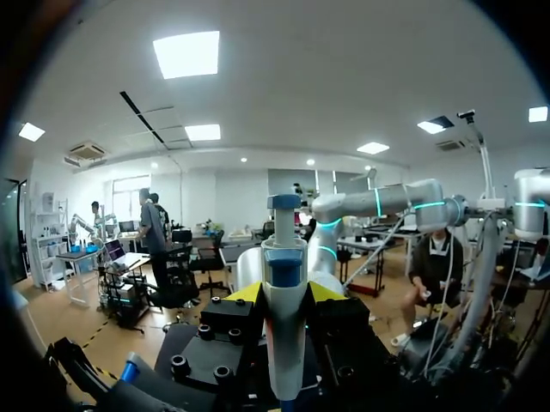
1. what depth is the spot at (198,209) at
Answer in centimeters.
Maybe 471.5 cm.
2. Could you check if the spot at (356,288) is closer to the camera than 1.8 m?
nope
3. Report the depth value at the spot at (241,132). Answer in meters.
I'd say 2.999 m.
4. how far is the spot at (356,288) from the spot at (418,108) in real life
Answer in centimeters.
Best guess: 291.4 cm.
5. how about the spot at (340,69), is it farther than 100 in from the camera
nope
